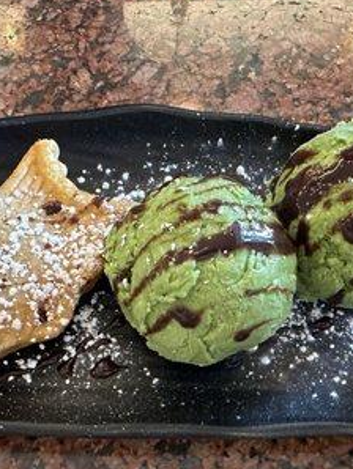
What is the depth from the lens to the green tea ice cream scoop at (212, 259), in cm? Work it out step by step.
Edges: (103, 271), (297, 271)
Actual size parallel to the image plane ≈ 6.5 cm
Apparent size = 297 − 103 = 194 px
Focal length ≈ 730 px
Distance = focal length × actual size / apparent size = 730 × 6.5 / 194 = 24.5 cm
